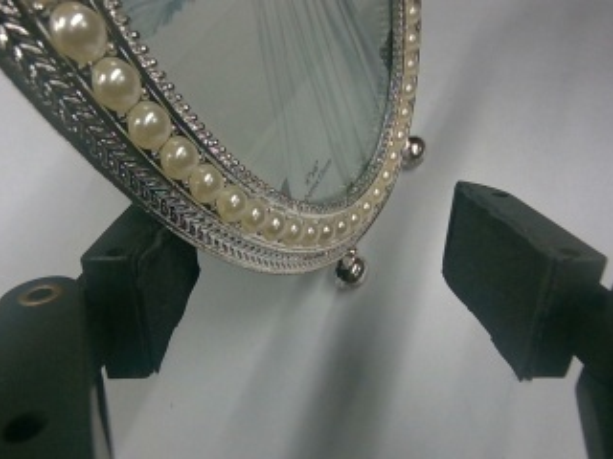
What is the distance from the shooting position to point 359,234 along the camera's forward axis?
126 millimetres

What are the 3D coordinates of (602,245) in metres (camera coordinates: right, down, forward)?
(0.103, 0.006, 0.147)

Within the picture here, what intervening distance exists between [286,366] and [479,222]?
0.245 ft

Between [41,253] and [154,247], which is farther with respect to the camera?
[41,253]

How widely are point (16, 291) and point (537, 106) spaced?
0.196 m

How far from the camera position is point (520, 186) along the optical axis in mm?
160

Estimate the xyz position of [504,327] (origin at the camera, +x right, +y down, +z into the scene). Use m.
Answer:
(0.039, 0.020, 0.083)

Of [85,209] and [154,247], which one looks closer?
[154,247]

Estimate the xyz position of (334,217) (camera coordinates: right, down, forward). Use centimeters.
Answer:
(0.7, -0.3, 11.4)

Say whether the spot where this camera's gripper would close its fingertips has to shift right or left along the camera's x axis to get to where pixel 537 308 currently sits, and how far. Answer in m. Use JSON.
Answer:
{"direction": "right", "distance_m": 0.039}

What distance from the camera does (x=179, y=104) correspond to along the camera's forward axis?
0.066 meters

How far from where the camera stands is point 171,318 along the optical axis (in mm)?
85

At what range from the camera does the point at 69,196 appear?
165 mm

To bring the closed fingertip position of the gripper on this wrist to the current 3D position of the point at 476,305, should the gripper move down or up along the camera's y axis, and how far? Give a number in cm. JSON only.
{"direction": "down", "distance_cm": 2.1}

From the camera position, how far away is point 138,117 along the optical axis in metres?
0.066

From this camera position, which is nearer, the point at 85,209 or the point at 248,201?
the point at 248,201

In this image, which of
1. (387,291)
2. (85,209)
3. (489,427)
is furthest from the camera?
(85,209)

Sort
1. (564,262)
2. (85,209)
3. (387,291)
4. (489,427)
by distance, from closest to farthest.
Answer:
(564,262), (489,427), (387,291), (85,209)

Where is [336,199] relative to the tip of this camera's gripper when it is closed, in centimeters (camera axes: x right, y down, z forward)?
(0.6, -0.4, 0.9)

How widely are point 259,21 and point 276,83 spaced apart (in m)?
0.013

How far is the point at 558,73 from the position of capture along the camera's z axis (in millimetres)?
190

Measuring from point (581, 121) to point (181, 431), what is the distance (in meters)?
0.192

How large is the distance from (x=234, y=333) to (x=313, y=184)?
59 millimetres

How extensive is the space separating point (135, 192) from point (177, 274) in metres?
0.024

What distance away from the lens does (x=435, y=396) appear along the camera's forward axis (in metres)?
0.124

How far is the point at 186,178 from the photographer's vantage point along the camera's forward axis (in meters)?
0.069

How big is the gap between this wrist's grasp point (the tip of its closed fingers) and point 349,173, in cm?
2.2
